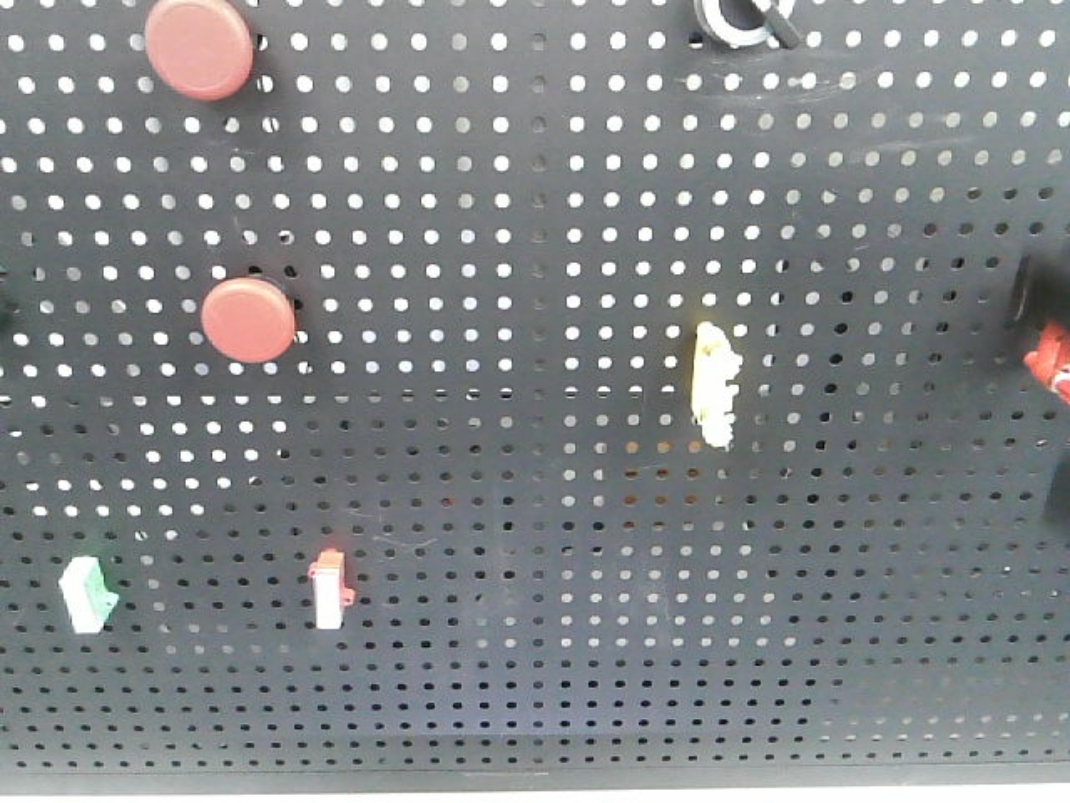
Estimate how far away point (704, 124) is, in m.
0.346
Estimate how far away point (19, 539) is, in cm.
42.9
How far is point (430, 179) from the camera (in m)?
0.352
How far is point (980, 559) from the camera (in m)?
0.445
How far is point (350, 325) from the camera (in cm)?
37.9
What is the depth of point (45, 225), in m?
0.357
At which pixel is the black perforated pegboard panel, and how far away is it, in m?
(866, 577), 0.451 m
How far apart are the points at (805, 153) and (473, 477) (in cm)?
21.7
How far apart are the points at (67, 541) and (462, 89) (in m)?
0.308
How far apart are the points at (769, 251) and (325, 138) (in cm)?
20.0
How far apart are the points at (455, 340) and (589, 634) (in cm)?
19.2
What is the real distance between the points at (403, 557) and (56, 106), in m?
0.262
